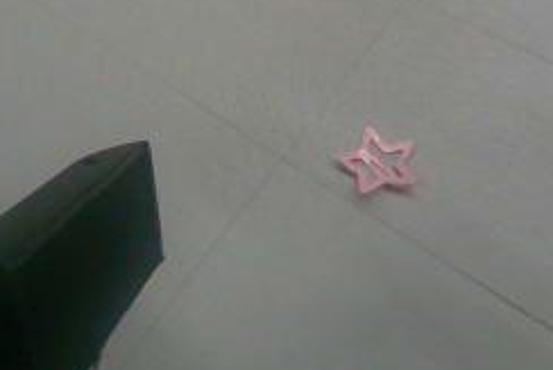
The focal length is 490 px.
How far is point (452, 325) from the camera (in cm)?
16.0
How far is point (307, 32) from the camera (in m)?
0.213
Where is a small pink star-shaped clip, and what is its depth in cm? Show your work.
Position in the image: (379, 175)
Edges: (341, 161), (409, 157)
Size in the image = sqrt((409 - 341)**2 + (161 - 157)**2) = 68 px
Physical size ~ 2.5 cm
Distance from the camera = focal length * physical size / size in the image = 490 * 2.5 / 68 = 18.0 cm
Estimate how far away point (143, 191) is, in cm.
8.6
